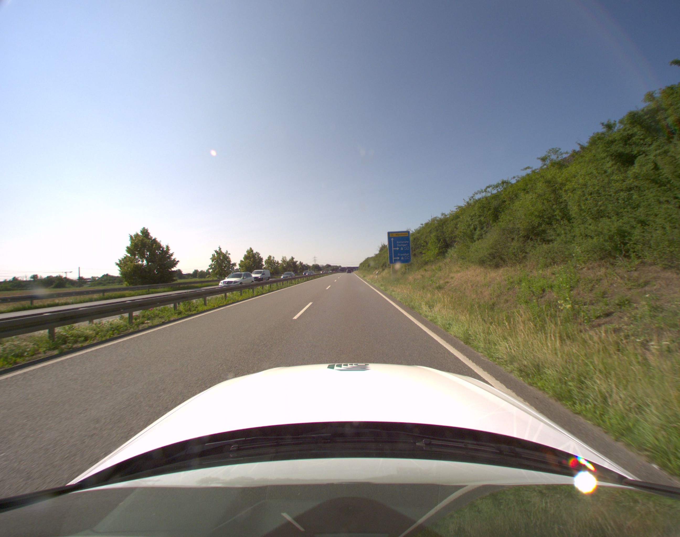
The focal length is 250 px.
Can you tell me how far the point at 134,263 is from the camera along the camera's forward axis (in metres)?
26.1

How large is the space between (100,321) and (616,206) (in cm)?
1513

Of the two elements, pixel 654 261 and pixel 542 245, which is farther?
pixel 542 245

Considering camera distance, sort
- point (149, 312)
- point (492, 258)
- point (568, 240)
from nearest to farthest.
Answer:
point (568, 240) → point (149, 312) → point (492, 258)

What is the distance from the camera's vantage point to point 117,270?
25.7 m

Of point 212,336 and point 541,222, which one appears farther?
point 541,222

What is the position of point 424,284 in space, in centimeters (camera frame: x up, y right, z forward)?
(-122, 582, 1853)

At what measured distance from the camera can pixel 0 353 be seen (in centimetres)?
499

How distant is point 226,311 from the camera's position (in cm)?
958

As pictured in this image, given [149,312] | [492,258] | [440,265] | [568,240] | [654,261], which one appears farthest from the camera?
[440,265]

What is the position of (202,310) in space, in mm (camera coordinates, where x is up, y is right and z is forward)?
(-1744, -5706, 10244)

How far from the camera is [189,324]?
7.32 metres

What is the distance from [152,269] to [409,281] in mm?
26106

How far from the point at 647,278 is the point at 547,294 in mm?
2101

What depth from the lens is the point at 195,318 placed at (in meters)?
8.38

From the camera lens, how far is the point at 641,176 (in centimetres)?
618

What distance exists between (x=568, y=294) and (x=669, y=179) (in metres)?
3.20

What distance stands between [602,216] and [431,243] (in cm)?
1499

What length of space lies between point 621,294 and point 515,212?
6.71m

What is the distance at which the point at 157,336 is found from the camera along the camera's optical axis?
19.9 feet

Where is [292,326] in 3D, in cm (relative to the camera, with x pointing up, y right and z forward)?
(-157, -140, 678)

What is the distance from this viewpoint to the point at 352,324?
6.93 metres
